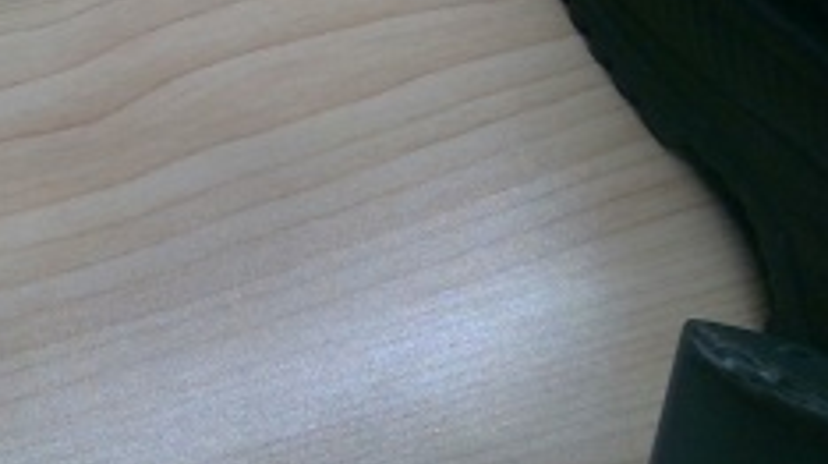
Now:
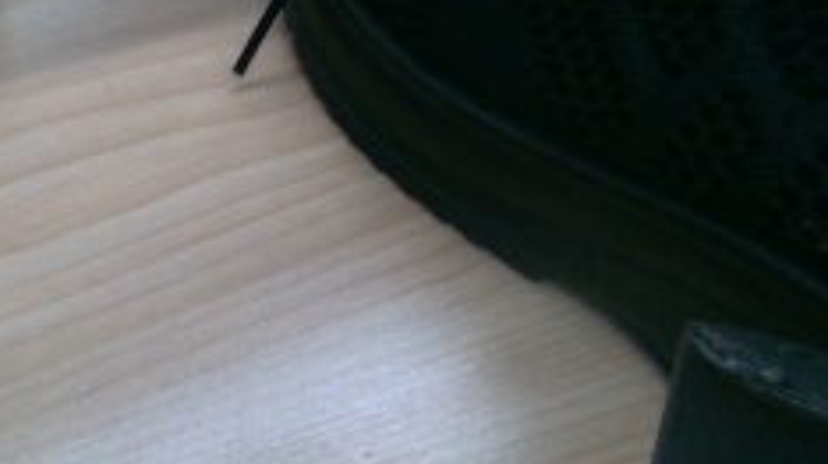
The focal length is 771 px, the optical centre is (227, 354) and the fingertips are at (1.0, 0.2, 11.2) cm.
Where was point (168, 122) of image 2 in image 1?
[394, 1]
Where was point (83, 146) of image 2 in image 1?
[301, 25]
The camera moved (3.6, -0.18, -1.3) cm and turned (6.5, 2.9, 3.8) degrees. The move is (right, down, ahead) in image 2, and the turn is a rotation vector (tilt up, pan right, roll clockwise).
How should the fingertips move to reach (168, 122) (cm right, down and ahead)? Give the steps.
In image 1: (394, 1)
Lens distortion: small
With the camera's turn undone = (394, 1) rotated by (-6.5, -2.9, -3.8) degrees = (328, 96)
Parallax in x = 328 - 168 = 160 px
Pixels from centre = 328 - 227 = 101 px
Depth = (focal length · move right - pixels from centre · move ahead) / parallax = (771 · 3.6 - 101 · (-1.3)) / 160 = (2775.6 - (-131.3)) / 160 = 2906.9 / 160 = 18.2 cm
Right of the camera = (x - centre x) · depth / focal length = (168 - 227) · 18.2 / 771 = -1.4 cm
Down from the camera = (y - centre y) · depth / focal length = (122 - 354) · 18.2 / 771 = -5.5 cm
Offset = (right, down, depth) - fingertips = (-1.4, -5.5, 18.2) - (1.0, 0.2, 11.2) = (-2.4, -5.7, 7.0) cm
Between the fingers? no
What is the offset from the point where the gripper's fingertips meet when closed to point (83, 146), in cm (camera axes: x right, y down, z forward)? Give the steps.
In image 1: (301, 25)
Lens distortion: small
With the camera's turn undone = (301, 25) rotated by (-6.5, -2.9, -3.8) degrees = (241, 122)
Parallax in x = 241 - 83 = 158 px
Pixels from centre = 241 - 227 = 14 px
Depth = (focal length · move right - pixels from centre · move ahead) / parallax = (771 · 3.6 - 14 · (-1.3)) / 158 = (2775.6 - (-18.2)) / 158 = 2793.8 / 158 = 17.7 cm
Right of the camera = (x - centre x) · depth / focal length = (83 - 227) · 17.7 / 771 = -3.3 cm
Down from the camera = (y - centre y) · depth / focal length = (146 - 354) · 17.7 / 771 = -4.8 cm
Offset = (right, down, depth) - fingertips = (-3.3, -4.8, 17.7) - (1.0, 0.2, 11.2) = (-4.3, -5.0, 6.5) cm
Between the fingers? no
